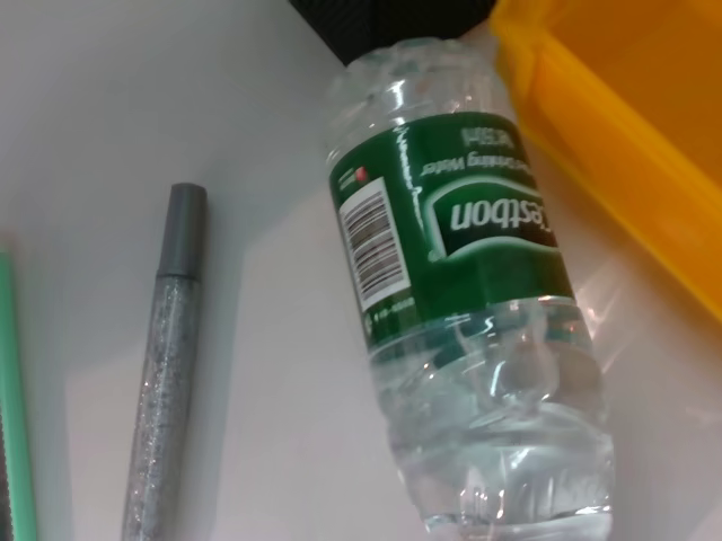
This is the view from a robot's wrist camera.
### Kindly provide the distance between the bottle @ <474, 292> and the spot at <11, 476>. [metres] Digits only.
0.148

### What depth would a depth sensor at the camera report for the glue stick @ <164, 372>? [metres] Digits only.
0.209

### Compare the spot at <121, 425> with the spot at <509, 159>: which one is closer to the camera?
spot at <509, 159>

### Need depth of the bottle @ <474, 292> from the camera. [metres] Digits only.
0.168

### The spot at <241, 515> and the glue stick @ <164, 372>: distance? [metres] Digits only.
0.049

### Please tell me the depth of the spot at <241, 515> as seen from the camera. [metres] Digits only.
0.206

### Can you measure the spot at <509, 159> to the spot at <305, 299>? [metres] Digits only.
0.083

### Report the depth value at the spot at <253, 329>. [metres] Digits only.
0.224

